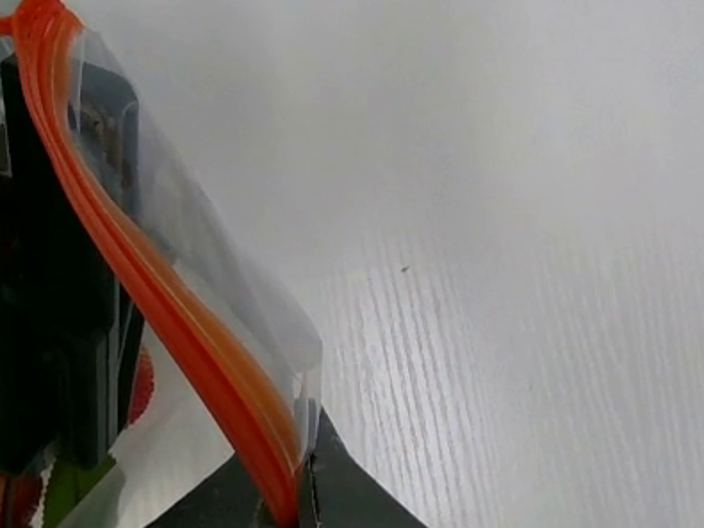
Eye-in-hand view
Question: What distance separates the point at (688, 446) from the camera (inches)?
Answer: 12 inches.

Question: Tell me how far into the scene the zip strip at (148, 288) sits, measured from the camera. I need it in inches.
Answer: Approximately 4 inches.

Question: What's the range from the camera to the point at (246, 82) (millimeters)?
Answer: Roughly 289 millimeters.

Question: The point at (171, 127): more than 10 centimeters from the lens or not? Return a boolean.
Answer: true

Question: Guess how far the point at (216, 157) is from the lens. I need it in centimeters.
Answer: The point at (216, 157) sits about 28 centimeters away.

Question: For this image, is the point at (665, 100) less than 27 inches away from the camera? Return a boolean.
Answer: true

